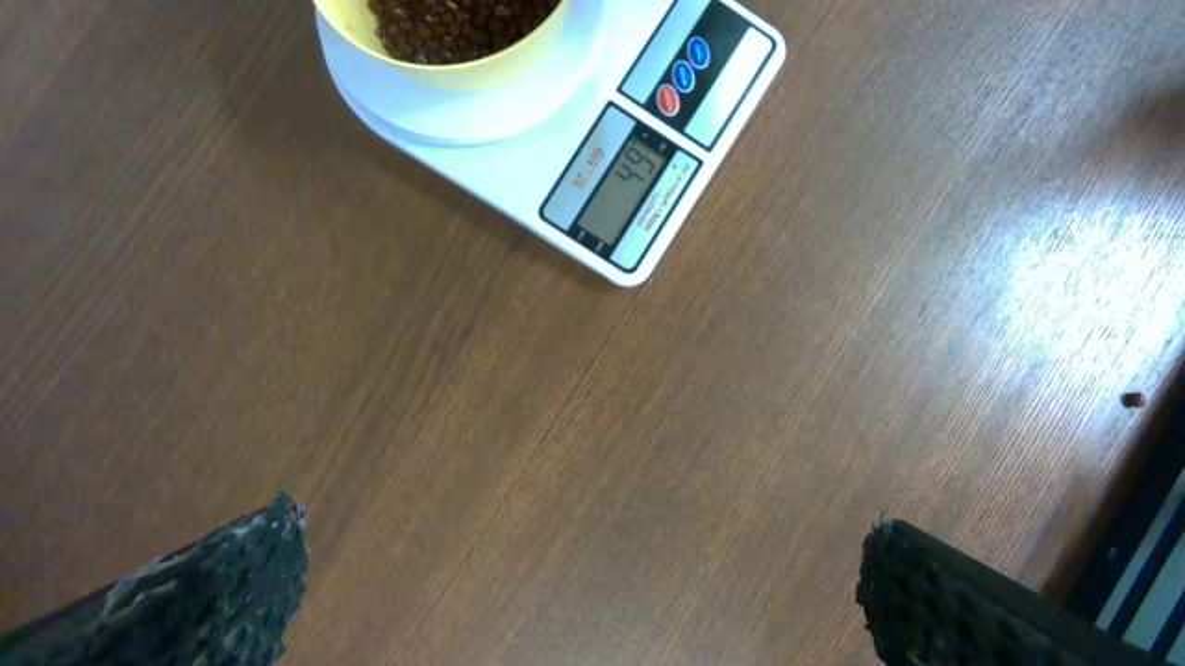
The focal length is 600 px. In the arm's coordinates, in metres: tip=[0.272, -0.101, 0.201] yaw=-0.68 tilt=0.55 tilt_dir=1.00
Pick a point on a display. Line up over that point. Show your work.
Display: pixel (639, 163)
Going straight down, the gripper lands at: (617, 439)
Gap right in the picture ≈ 0.010 m
Gap up in the picture ≈ 0.135 m
Picture right, in the arm's axes = (cos(yaw), sin(yaw)) = (cos(-0.68), sin(-0.68)) = (0.778, -0.629)
Picture up, in the arm's axes = (-sin(yaw), cos(yaw)) = (0.629, 0.778)
Move = gap right × picture right + gap up × picture up = 0.010 × (0.778, -0.629) + 0.135 × (0.629, 0.778) = (0.093, 0.099) m
Target = tip + move = (0.272, -0.101) + (0.093, 0.099) = (0.365, -0.002) m
Length of the move = √(0.093² + 0.099²) = 0.136 m
Already lined up (within 0.02 m)? 0.136 ≥ 0.02, so no
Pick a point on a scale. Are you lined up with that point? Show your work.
Scale: pixel (586, 147)
Going straight down, the gripper lands at: (617, 439)
Gap right in the picture ≈ -0.015 m
Gap up in the picture ≈ 0.143 m
Picture right, in the arm's axes = (cos(yaw), sin(yaw)) = (cos(-0.68), sin(-0.68)) = (0.778, -0.629)
Picture up, in the arm's axes = (-sin(yaw), cos(yaw)) = (0.629, 0.778)
Move = gap right × picture right + gap up × picture up = -0.015 × (0.778, -0.629) + 0.143 × (0.629, 0.778) = (0.078, 0.121) m
Target = tip + move = (0.272, -0.101) + (0.078, 0.121) = (0.350, 0.020) m
Length of the move = √(0.078² + 0.121²) = 0.144 m
Lined up (within 0.02 m)? 0.144 ≥ 0.02, so no
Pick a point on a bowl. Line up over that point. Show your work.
Bowl: pixel (474, 74)
Going straight down, the gripper lands at: (617, 439)
Gap right in the picture ≈ -0.059 m
Gap up in the picture ≈ 0.154 m
Picture right, in the arm's axes = (cos(yaw), sin(yaw)) = (cos(-0.68), sin(-0.68)) = (0.778, -0.629)
Picture up, in the arm's axes = (-sin(yaw), cos(yaw)) = (0.629, 0.778)
Move = gap right × picture right + gap up × picture up = -0.059 × (0.778, -0.629) + 0.154 × (0.629, 0.778) = (0.051, 0.157) m
Target = tip + move = (0.272, -0.101) + (0.051, 0.157) = (0.323, 0.056) m
Length of the move = √(0.051² + 0.157²) = 0.165 m
Already lined up (within 0.02 m)? 0.165 ≥ 0.02, so no
